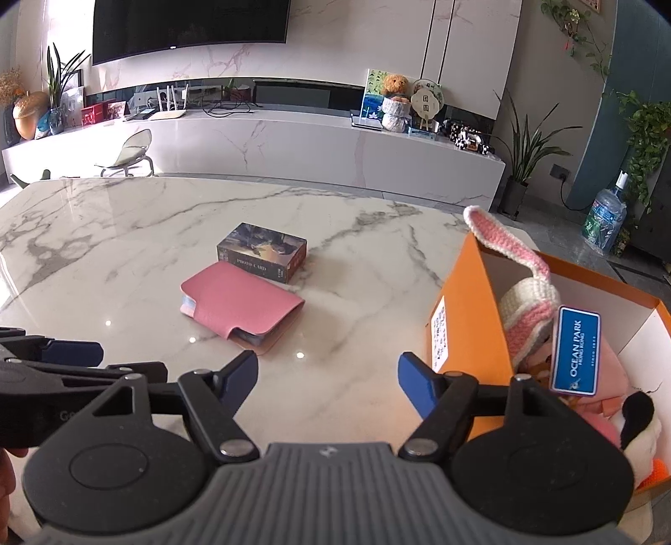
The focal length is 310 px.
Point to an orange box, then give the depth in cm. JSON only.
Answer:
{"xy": [474, 327], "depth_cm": 18.4}

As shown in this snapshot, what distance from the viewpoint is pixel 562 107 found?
131.8 centimetres

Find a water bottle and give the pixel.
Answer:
(606, 222)

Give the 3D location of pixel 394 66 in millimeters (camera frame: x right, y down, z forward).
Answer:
(329, -1113, 1322)

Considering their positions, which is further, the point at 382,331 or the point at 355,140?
the point at 355,140

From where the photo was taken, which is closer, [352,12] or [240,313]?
[240,313]

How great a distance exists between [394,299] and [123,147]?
54.40 inches

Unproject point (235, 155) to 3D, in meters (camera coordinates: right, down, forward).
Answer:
(-0.472, -0.632, 1.424)

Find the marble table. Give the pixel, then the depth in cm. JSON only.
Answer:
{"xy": [126, 235], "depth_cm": 36.3}

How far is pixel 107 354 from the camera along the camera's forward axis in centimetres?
22.9

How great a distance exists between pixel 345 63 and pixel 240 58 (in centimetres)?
55.5

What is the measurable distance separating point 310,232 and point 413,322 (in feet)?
0.60

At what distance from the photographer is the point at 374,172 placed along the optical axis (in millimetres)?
1472

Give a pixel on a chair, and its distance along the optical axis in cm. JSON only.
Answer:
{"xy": [132, 151], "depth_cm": 118.1}

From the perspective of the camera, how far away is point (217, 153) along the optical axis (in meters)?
1.42

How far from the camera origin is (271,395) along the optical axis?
23.2 centimetres

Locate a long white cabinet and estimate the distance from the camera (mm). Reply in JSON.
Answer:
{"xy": [294, 143], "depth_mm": 1384}

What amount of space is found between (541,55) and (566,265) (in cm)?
188.9

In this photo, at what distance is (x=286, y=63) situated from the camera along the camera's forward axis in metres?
1.33

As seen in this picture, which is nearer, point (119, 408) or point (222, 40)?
point (119, 408)

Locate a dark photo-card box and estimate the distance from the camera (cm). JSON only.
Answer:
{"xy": [262, 252], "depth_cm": 32.8}

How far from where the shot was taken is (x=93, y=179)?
498mm

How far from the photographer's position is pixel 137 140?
1162mm
